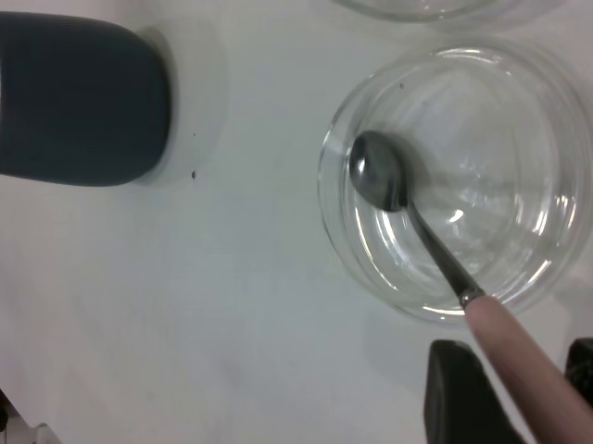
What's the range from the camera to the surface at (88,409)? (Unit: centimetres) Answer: 43.1 centimetres.
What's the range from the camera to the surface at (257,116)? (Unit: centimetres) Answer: 26.1 centimetres.
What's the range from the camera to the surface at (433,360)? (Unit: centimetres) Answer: 11.5 centimetres.
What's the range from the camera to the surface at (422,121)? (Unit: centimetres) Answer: 19.3 centimetres.
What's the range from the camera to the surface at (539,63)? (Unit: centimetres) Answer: 16.3 centimetres.
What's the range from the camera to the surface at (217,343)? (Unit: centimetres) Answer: 29.3 centimetres.
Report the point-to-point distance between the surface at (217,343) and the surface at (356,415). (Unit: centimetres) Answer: 9.7 centimetres.
